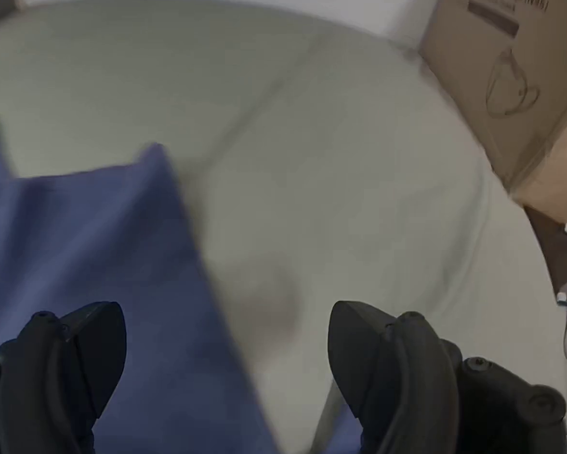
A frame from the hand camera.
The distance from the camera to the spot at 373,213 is 220 millimeters.
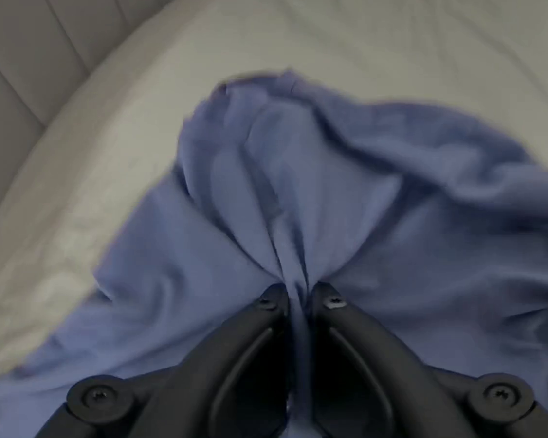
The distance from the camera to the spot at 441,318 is 121 millimeters.
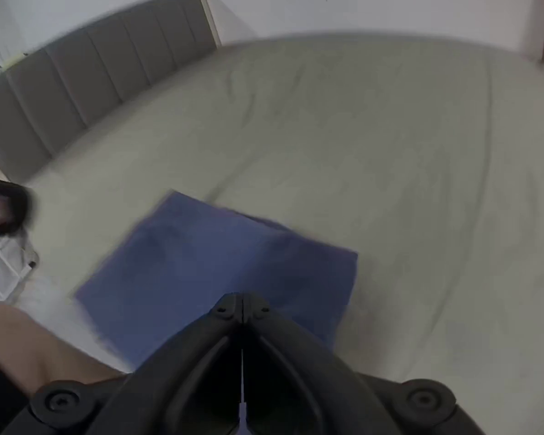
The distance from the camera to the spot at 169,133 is 500 millimeters.
